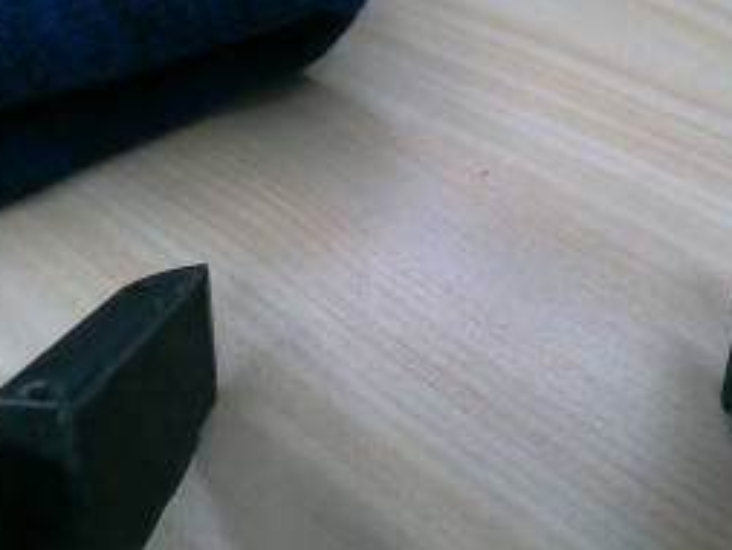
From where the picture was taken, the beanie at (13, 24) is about 10.7 centimeters away.
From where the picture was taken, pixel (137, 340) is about 6.6 centimeters away.
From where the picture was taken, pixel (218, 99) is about 13.1 centimeters away.
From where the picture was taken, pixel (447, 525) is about 9.5 centimeters away.
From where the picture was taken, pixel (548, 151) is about 12.3 centimeters away.
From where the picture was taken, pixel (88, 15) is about 10.8 centimeters away.
